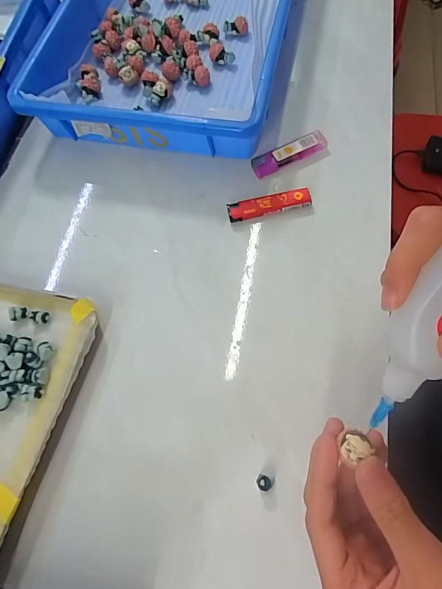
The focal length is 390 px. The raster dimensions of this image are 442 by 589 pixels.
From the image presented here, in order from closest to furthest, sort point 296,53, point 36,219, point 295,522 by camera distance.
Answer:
point 295,522, point 36,219, point 296,53

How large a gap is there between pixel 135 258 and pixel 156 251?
0.020 meters

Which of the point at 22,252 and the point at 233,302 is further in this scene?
the point at 22,252

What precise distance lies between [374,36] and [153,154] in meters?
0.306

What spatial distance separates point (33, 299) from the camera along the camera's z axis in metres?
0.352

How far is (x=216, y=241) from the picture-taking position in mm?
366

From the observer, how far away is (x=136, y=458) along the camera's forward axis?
30.8cm

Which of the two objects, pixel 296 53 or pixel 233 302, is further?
pixel 296 53

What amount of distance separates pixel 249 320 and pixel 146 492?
0.479 feet

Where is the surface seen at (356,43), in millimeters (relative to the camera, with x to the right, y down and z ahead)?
(165, -306, 437)

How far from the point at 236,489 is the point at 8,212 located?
0.328 meters

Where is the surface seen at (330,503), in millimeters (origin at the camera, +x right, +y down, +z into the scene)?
(56, 104, 206)

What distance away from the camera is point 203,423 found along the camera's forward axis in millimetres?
315

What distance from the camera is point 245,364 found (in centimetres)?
32.8

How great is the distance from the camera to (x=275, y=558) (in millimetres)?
282

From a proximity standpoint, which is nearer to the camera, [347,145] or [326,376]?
[326,376]

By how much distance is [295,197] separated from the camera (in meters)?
0.358

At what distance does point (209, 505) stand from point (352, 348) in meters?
0.157

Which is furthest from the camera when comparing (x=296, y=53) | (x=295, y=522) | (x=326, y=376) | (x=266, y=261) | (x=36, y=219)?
(x=296, y=53)

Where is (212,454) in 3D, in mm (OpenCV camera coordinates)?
(-4, 116, 308)

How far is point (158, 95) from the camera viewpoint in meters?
0.416

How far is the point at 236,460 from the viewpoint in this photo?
0.304 meters

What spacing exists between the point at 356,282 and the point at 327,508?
0.615 ft
